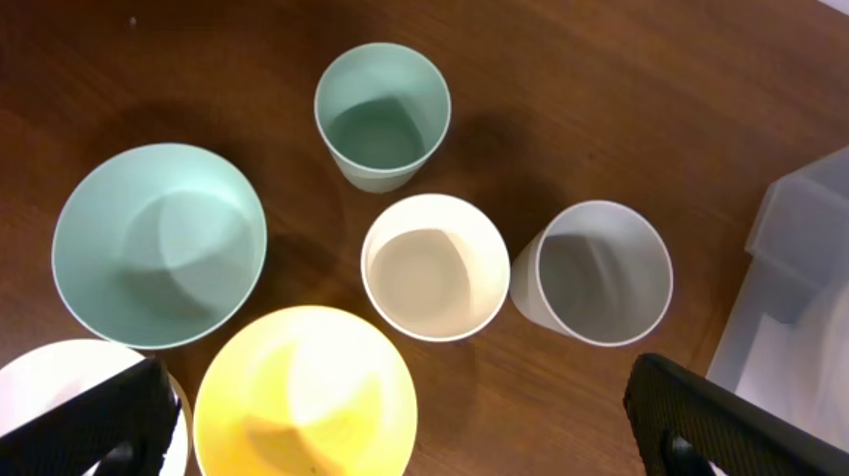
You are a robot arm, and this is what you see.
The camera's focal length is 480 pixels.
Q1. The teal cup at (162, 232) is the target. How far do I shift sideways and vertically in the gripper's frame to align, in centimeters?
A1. In the gripper frame, pointing the fingers straight at the teal cup at (162, 232) calls for a shift of 16.4 cm left and 7.9 cm down.

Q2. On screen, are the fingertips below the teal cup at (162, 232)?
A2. Yes.

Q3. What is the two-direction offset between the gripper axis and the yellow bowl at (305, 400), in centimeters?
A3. Move the gripper 6.3 cm left and 16.7 cm down.

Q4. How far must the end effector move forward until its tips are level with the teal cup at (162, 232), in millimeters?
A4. Around 209 mm forward.

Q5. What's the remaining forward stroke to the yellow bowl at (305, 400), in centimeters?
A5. Around 14.8 cm forward.

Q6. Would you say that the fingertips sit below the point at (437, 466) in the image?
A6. No.

